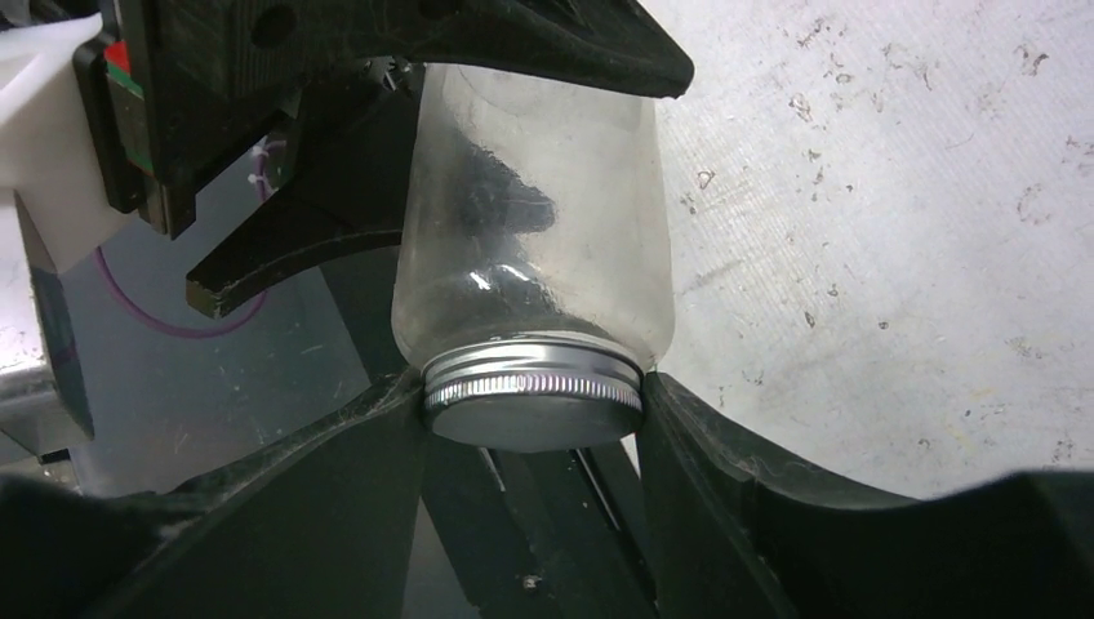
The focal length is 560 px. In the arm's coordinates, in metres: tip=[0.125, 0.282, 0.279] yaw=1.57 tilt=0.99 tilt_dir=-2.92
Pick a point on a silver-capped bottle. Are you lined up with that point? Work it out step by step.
Silver-capped bottle: pixel (533, 319)
Spot straight below the gripper: (531, 377)
Error right in the image: about 0.010 m
Error up in the image: about 0.014 m
Image right, in the arm's axes = (cos(yaw), sin(yaw)) = (cos(1.57), sin(1.57)) = (0.001, 1.000)
Image up, in the arm's axes = (-sin(yaw), cos(yaw)) = (-1.000, 0.001)
Move = error right * image right + error up * image up = 0.010 * (0.001, 1.000) + 0.014 * (-1.000, 0.001) = (-0.014, 0.010) m
New position = tip + move = (0.125, 0.282) + (-0.014, 0.010) = (0.111, 0.292) m
Distance to move = sqrt((-0.014)^2 + 0.010^2) = 0.017 m
Lined up (within 0.02 m)? 0.017 < 0.02, so yes
